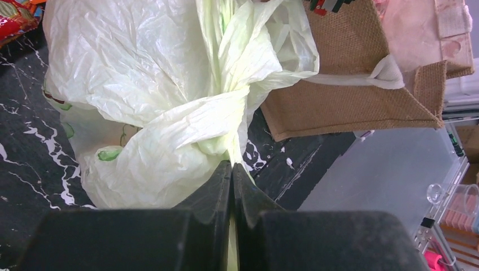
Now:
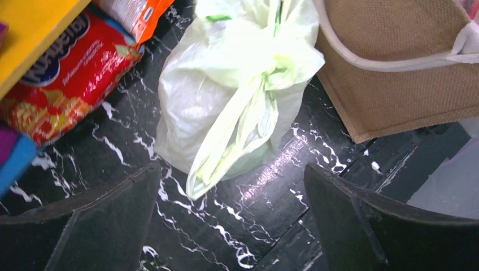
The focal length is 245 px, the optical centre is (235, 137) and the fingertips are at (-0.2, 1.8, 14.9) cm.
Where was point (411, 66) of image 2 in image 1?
[333, 81]
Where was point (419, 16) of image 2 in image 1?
[350, 39]
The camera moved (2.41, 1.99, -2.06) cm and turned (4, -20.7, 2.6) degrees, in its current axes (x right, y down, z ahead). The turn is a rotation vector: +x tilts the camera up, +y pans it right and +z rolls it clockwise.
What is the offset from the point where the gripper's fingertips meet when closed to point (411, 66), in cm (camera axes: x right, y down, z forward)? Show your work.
Match in image 1: (333, 81)
Lens distortion: small
Without the rotation = (333, 81) rotated by (-4, 20.7, -2.6) degrees = (453, 79)
Parallax in x = 453 - 411 = 42 px
Pixels from centre = 453 - 235 = 218 px
Depth = (focal length * move right - pixels from centre * move ahead) / parallax = (245 * 2.41 - 218 * (-2.06)) / 42 = (590.45 - (-449.08)) / 42 = 1039.53 / 42 = 24.8 cm
Right of the camera ≈ 18.1 cm
Down from the camera ≈ -7.4 cm
Offset = (right, down, depth) - fingertips = (18.1, -7.4, 24.8) - (-0.2, 1.8, 14.9) = (18.3, -9.2, 9.9) cm
If I closed now, would that point be between the fingertips? no
